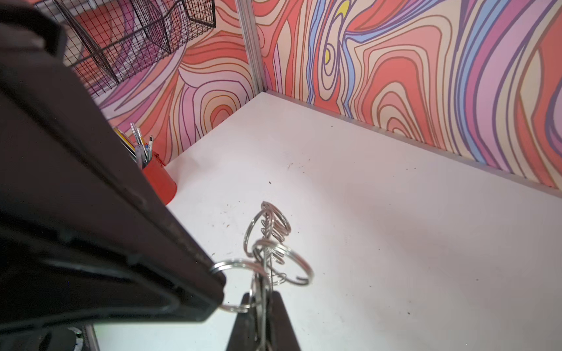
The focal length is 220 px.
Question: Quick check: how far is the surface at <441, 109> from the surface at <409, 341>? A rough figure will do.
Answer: approximately 42 centimetres

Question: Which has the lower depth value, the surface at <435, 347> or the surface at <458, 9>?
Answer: the surface at <435, 347>

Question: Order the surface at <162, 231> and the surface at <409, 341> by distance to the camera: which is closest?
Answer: the surface at <162, 231>

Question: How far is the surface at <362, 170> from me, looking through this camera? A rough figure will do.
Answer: approximately 52 centimetres

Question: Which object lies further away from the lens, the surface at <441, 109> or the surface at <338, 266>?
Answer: the surface at <441, 109>

